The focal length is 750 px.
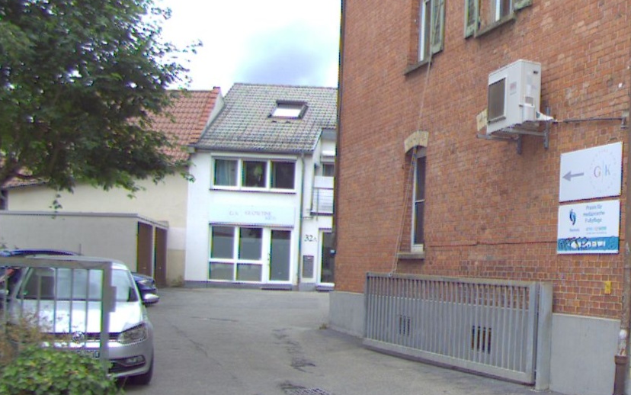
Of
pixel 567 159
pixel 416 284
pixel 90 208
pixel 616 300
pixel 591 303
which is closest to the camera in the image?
pixel 616 300

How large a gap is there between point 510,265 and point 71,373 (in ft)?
19.8

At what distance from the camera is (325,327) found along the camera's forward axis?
1611 centimetres

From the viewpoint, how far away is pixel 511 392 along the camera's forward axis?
28.0 feet

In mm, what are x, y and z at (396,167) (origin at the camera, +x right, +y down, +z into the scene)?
(1541, -560, 14309)

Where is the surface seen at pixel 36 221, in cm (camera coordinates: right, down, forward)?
(-841, 82, 2550)

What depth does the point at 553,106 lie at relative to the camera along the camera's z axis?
959 centimetres

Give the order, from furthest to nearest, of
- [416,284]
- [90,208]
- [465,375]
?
1. [90,208]
2. [416,284]
3. [465,375]

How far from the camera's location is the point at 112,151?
20.0m

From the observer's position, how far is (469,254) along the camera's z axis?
11.5 m

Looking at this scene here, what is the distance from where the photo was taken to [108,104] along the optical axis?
1935 centimetres

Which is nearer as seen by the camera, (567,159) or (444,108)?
(567,159)

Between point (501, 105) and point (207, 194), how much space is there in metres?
22.6

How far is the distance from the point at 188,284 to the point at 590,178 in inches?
873

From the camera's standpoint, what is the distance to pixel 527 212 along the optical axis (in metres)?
9.90

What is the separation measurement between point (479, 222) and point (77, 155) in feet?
36.9

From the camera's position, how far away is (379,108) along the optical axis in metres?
15.2

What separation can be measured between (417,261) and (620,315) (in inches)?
217

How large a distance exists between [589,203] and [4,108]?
49.7 ft

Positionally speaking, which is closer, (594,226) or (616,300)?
(616,300)

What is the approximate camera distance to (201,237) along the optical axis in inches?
1235

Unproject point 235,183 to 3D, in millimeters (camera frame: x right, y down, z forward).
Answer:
(-3054, -486, 31284)

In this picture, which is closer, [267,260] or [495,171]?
[495,171]
